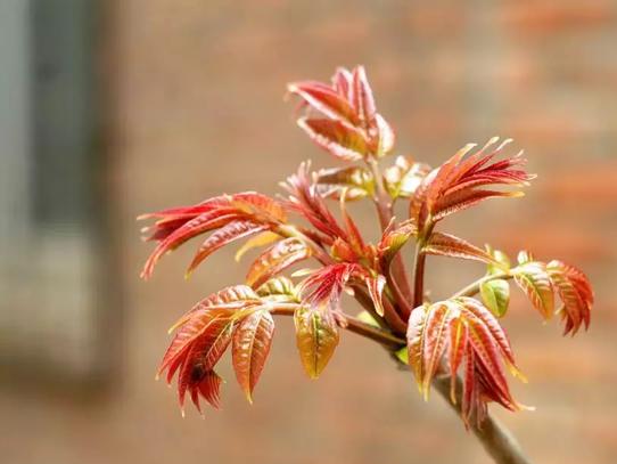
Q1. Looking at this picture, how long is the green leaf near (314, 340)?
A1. The estimated length of the green leaf near (314, 340) is 2.9 cm.

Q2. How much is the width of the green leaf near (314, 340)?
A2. In reality, the green leaf near (314, 340) is 1.8 cm wide.

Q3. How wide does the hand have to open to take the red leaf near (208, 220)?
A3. The red leaf near (208, 220) is approximately 2.2 cm in width.

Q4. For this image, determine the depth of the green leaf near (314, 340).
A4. The distance from the camera to the green leaf near (314, 340) is 72.1 cm.

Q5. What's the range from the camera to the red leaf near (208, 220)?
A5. The depth at the red leaf near (208, 220) is 78.0 cm.

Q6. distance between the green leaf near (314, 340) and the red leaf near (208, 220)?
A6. The red leaf near (208, 220) lies at a distance from the green leaf near (314, 340) of about 9.3 cm.

